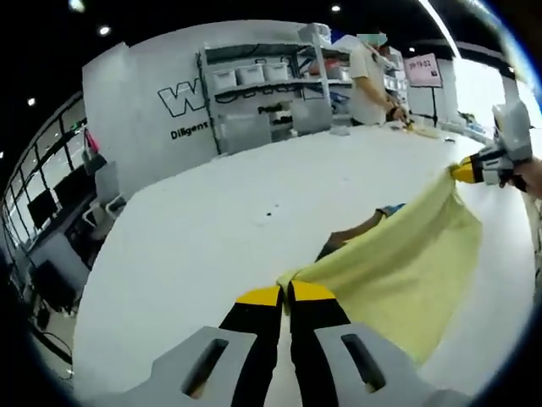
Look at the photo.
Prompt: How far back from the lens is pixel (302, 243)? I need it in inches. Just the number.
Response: 10.6

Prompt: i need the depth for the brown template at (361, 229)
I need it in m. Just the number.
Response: 0.262

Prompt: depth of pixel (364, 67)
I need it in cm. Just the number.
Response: 88.7

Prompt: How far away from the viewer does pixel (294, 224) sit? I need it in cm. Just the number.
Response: 31.4

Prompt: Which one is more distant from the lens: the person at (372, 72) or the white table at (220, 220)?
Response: person

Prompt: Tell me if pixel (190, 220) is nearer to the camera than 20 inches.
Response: Yes.

